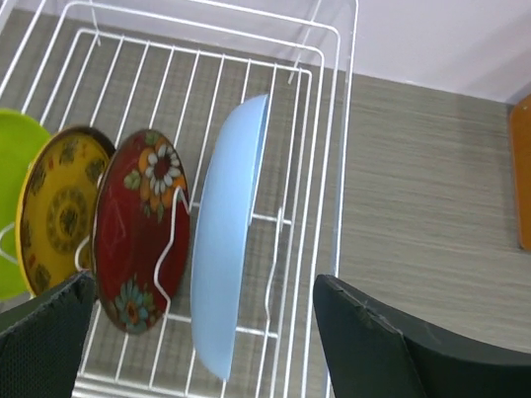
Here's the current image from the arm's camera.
**What is the distance that the fingertips are from the light blue plate located at 227,199 (metres)?**
0.052

**Say the depth of the rack located at 117,78. Measure in metres.**
0.441

**Would the red plate located at 143,175 remain out ahead of the end effector after it moves 0.1 metres forward? Write 1 for yes and 0 for no.**
1

**does the gripper need to shift right to line up with the red plate located at 143,175
Write 1 for yes and 0 for no.**
0

**left or right of the gripper, the rack located at 117,78?**
left

